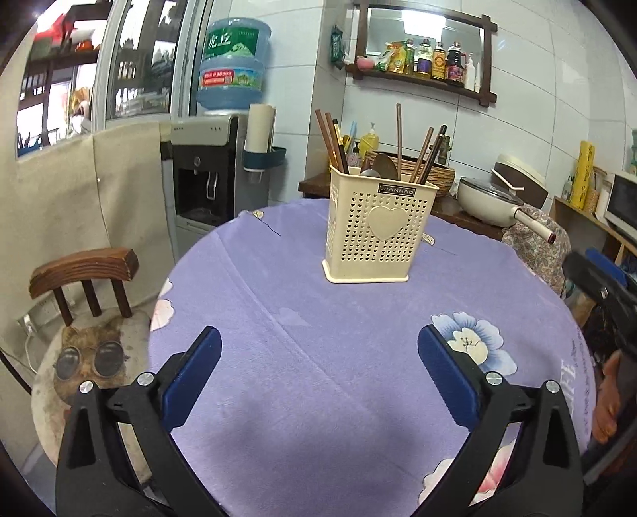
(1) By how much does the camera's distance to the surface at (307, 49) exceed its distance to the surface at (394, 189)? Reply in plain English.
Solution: Roughly 16.1 inches farther from the camera.
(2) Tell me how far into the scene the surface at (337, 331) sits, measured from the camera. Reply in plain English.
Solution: Estimated at 10.5 inches.
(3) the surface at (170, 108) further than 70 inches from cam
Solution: Nope
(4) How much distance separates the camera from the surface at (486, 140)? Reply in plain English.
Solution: It's about 36.1 inches away.
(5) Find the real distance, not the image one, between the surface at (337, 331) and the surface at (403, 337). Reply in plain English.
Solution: The distance is about 3.1 inches.
